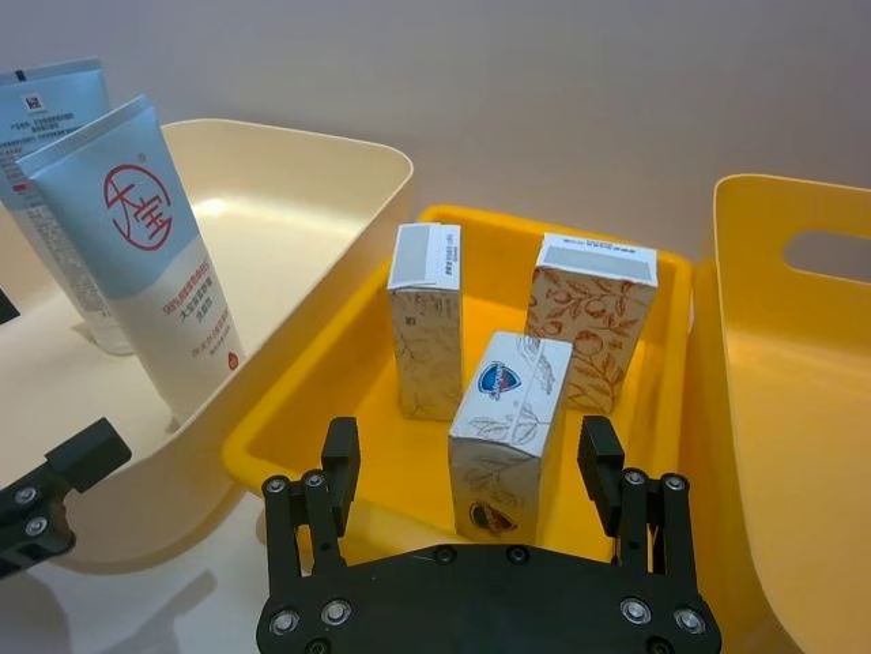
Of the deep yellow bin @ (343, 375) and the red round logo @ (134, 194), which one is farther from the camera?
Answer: The more distant is the deep yellow bin.
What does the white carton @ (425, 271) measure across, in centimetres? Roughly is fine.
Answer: 3 cm wide.
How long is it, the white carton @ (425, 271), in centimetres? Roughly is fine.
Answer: around 11 cm
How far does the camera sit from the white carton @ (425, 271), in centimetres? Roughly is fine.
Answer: It's roughly 26 cm from the lens.
